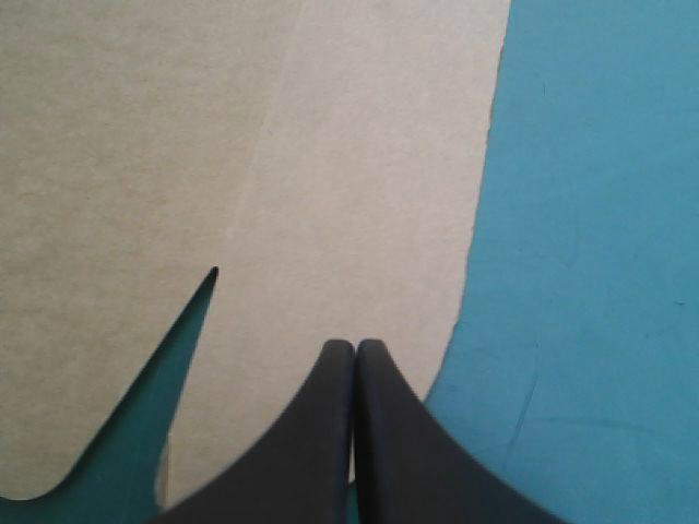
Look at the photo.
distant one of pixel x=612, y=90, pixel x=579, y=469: pixel x=612, y=90
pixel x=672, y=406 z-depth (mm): 188
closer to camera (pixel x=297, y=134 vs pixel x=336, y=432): pixel x=336, y=432
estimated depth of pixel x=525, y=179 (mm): 221
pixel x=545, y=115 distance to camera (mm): 232
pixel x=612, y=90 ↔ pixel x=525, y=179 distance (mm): 60
